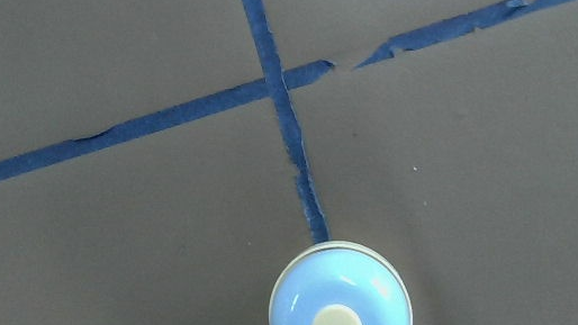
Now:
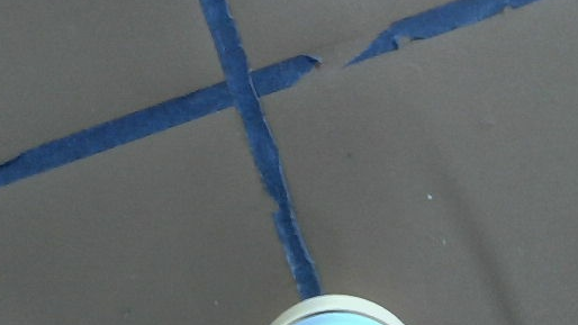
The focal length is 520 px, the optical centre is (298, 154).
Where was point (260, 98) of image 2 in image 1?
[289, 91]
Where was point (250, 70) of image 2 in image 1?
[282, 70]
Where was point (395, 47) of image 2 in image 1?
[391, 56]
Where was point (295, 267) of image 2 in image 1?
[310, 218]
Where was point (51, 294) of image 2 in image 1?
[126, 232]
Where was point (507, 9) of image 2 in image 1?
[477, 29]
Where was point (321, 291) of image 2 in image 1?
[329, 238]
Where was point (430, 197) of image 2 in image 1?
[415, 169]
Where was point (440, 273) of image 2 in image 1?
[421, 227]
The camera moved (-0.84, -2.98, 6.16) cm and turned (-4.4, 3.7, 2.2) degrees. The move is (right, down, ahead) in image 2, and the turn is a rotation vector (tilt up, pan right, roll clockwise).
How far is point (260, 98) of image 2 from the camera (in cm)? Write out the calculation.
In image 1: (289, 91)
Lens distortion: small
Corrected for the turn = (289, 91) rotated by (4.4, -3.7, -2.2) degrees = (252, 51)
Shift in y = 51 - 98 = -47 px
Pixels from centre = 51 - 154 = -103 px
Depth = (focal length × move down - pixels from centre × move ahead) / shift = (520 × (-2.98) - (-103) × 6.16) / (-47) = (-1549.6 - (-634.48)) / (-47) = -915.12 / (-47) = 19.5 cm
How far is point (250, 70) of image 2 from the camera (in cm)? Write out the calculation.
In image 1: (282, 70)
Lens distortion: small
Corrected for the turn = (282, 70) rotated by (4.4, -3.7, -2.2) degrees = (244, 29)
Shift in y = 29 - 70 = -41 px
Pixels from centre = 29 - 154 = -125 px
Depth = (focal length × move down - pixels from centre × move ahead) / shift = (520 × (-2.98) - (-125) × 6.16) / (-41) = (-1549.6 - (-770)) / (-41) = -779.6 / (-41) = 19.0 cm
